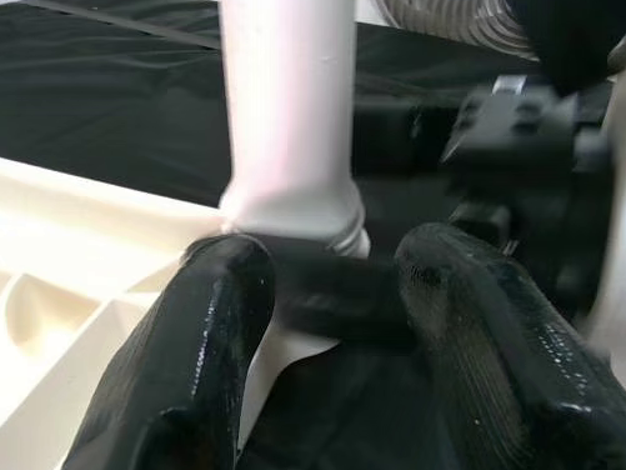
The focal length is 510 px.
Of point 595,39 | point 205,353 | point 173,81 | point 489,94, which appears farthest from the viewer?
point 173,81

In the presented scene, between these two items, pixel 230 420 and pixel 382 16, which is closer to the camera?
pixel 230 420

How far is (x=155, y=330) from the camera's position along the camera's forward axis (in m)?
0.067

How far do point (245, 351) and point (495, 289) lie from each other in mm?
37

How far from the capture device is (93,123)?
1.107 ft

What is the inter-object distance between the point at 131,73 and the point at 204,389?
0.402m

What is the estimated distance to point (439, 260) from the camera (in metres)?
0.084

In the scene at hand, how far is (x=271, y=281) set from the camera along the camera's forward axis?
92 mm

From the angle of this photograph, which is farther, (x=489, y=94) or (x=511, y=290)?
(x=489, y=94)

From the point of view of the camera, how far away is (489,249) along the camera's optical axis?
3.18 inches

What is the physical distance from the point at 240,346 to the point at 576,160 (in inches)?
3.33

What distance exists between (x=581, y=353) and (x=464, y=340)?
0.016m

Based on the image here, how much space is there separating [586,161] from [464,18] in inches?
16.53

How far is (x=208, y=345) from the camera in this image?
6.5cm

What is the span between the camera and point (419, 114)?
156mm

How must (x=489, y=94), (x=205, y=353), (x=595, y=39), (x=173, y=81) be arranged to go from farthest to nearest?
(x=173, y=81) > (x=489, y=94) > (x=595, y=39) > (x=205, y=353)

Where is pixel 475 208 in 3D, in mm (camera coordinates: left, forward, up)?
(-39, 126, 7)

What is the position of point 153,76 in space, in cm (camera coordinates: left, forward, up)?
(12.8, 40.0, 12.7)

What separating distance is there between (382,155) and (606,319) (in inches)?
3.17

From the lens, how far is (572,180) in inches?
4.49

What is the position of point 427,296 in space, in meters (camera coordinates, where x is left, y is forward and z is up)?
(-0.019, 0.087, -0.010)

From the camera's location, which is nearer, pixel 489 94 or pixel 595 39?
pixel 595 39

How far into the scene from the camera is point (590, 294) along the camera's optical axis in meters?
0.112
